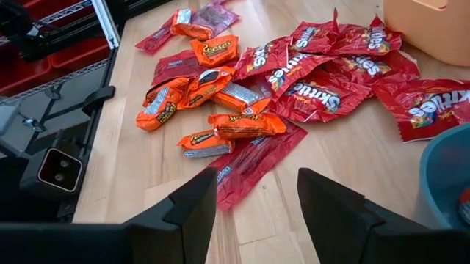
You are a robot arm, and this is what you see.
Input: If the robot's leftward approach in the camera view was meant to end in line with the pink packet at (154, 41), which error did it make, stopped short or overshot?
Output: Stopped short.
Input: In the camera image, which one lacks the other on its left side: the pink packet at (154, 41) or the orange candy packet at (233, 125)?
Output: The pink packet.
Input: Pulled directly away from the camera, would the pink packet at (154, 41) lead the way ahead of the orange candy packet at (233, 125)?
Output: Yes.
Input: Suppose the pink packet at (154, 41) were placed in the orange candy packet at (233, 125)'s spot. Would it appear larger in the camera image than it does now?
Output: Yes.
